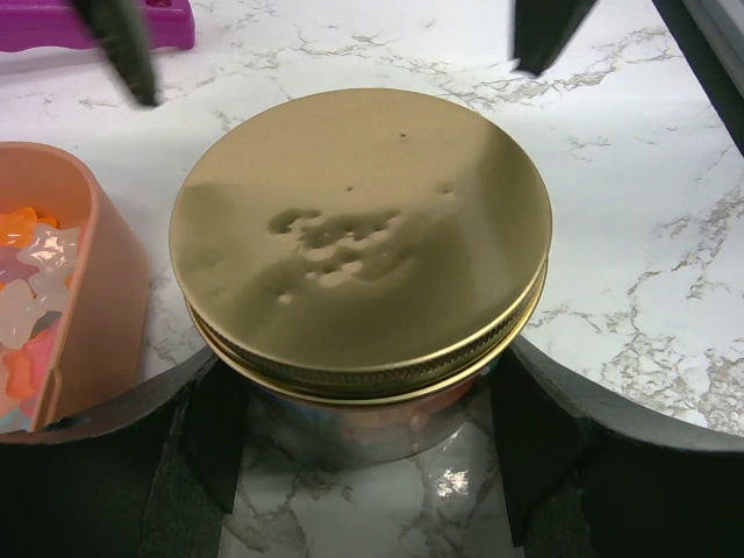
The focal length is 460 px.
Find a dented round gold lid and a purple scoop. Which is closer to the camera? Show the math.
Dented round gold lid: pixel (360, 233), depth ~ 9.4 cm
Purple scoop: pixel (31, 23), depth ~ 21.6 cm
Depths: 9.4 < 21.6
Closer to the camera: dented round gold lid
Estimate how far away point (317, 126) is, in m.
0.113
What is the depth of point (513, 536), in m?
0.118
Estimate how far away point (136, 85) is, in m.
0.088
